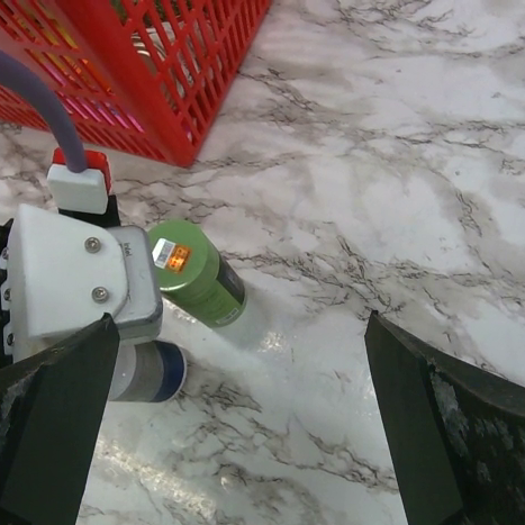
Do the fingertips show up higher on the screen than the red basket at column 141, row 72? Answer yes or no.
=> No.
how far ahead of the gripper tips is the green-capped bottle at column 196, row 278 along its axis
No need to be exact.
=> Approx. 0.09 meters.
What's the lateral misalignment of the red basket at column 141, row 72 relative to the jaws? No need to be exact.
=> 0.07 meters left to line up with the red basket at column 141, row 72.
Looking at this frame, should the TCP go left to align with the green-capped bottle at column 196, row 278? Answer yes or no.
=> yes
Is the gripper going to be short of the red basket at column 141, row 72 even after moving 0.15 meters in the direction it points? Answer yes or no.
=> yes
